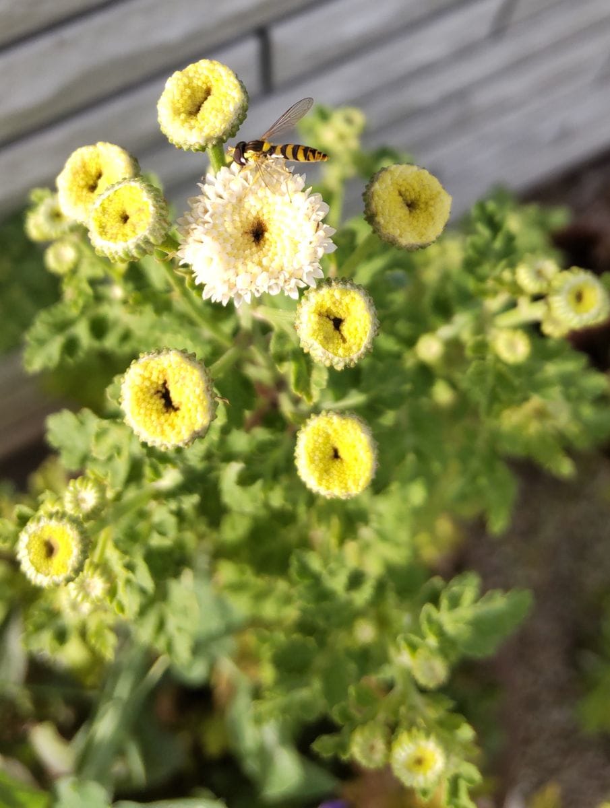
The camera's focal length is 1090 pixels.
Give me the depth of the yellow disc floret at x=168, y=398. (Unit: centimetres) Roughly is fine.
About 11 cm.
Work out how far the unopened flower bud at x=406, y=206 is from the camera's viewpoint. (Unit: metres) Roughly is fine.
About 0.11 m.
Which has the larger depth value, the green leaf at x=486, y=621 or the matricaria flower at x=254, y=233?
The green leaf.
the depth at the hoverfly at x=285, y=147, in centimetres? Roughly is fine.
About 12 cm.
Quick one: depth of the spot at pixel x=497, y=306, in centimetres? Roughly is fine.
About 13 cm.
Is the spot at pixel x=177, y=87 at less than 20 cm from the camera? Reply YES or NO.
YES.
